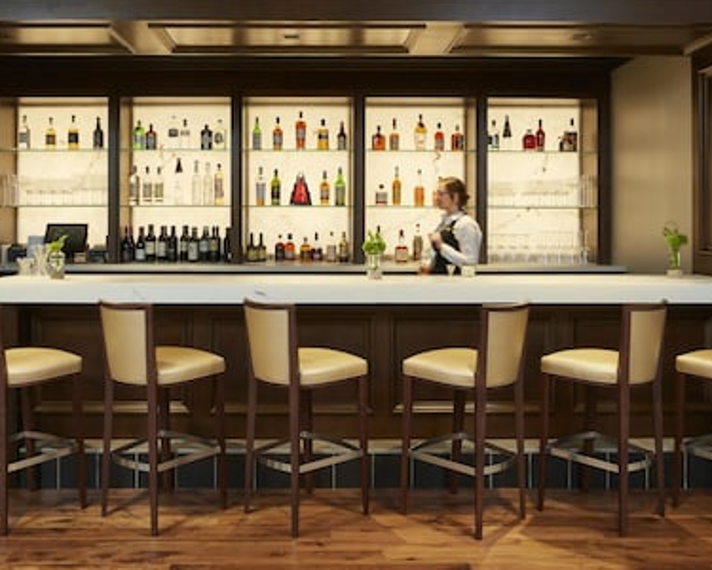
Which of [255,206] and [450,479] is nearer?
[450,479]

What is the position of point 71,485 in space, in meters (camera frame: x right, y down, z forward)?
(-1.48, 1.03, 4.69)

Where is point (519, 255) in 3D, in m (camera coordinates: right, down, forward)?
(1.24, -0.23, 6.98)

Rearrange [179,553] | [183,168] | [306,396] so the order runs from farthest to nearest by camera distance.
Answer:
[183,168]
[306,396]
[179,553]

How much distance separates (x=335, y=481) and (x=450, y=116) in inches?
132

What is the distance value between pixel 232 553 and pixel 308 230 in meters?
3.44

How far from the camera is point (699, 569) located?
12.5ft

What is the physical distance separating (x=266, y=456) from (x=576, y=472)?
1602 mm

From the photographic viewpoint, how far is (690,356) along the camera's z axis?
448 cm

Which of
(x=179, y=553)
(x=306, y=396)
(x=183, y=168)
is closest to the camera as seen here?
(x=179, y=553)

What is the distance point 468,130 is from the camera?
6.93 m

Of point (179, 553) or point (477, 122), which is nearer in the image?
point (179, 553)

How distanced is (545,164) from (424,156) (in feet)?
3.08

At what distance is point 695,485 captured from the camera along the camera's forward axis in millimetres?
4912

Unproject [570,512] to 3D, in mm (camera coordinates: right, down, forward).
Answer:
(1012, 1069, 4456)

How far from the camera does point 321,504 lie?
176 inches

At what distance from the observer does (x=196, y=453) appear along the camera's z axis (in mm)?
4369

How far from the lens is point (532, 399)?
488 centimetres

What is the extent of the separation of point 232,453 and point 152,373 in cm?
79

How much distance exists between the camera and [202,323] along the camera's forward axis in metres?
4.69

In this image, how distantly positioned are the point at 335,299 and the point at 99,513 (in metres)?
1.50

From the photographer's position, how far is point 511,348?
4164 millimetres
